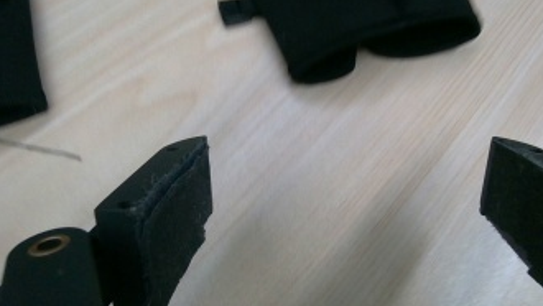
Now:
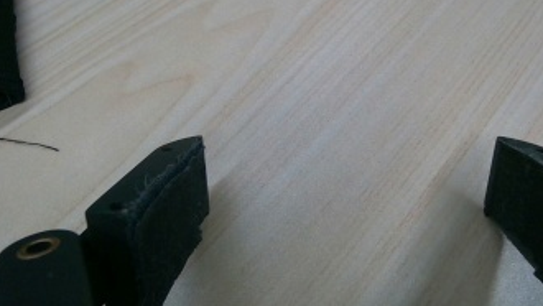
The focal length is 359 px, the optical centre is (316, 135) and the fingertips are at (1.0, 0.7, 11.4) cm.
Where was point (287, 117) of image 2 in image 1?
[279, 135]
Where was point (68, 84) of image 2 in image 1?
[86, 97]
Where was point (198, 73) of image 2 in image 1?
[203, 89]
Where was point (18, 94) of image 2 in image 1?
[41, 105]
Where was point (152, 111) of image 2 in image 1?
[163, 124]
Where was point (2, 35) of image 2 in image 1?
[25, 50]
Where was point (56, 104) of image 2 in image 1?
[77, 116]
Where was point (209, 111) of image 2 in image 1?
[214, 125]
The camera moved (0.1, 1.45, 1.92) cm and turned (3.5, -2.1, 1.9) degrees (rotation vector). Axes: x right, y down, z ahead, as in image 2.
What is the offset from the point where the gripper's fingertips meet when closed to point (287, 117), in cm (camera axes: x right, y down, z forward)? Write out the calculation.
Same point in image 1: (279, 135)
Lens distortion: small
Without the rotation = (279, 135) rotated by (-3.5, 2.1, -1.9) degrees = (293, 158)
Shift in y = 158 - 117 = 41 px
Pixels from centre = 158 - 135 = 23 px
Depth = (focal length * move down - pixels from centre * move ahead) / shift = (359 * 1.45 - 23 * 1.92) / 41 = (520.55 - 44.16) / 41 = 476.39 / 41 = 11.6 cm
Right of the camera = (x - centre x) * depth / focal length = (287 - 316) * 11.6 / 359 = -0.9 cm
Down from the camera = (y - centre y) * depth / focal length = (117 - 135) * 11.6 / 359 = -0.6 cm
From the fingertips = (right, down, depth) - fingertips = (-0.9, -0.6, 11.6) - (1.0, 0.7, 11.4) = (-1.9, -1.3, 0.2) cm
Between the fingers? maybe
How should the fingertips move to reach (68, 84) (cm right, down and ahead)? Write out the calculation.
Same point in image 1: (86, 97)
Lens distortion: small
Without the rotation = (86, 97) rotated by (-3.5, 2.1, -1.9) degrees = (104, 127)
Shift in y = 127 - 84 = 43 px
Pixels from centre = 127 - 135 = -8 px
Depth = (focal length * move down - pixels from centre * move ahead) / shift = (359 * 1.45 - (-8) * 1.92) / 43 = (520.55 - (-15.36)) / 43 = 535.91 / 43 = 12.5 cm
Right of the camera = (x - centre x) * depth / focal length = (68 - 316) * 12.5 / 359 = -8.6 cm
Down from the camera = (y - centre y) * depth / focal length = (84 - 135) * 12.5 / 359 = -1.8 cm
From the fingertips = (right, down, depth) - fingertips = (-8.6, -1.8, 12.5) - (1.0, 0.7, 11.4) = (-9.6, -2.5, 1.1) cm
Between the fingers? no
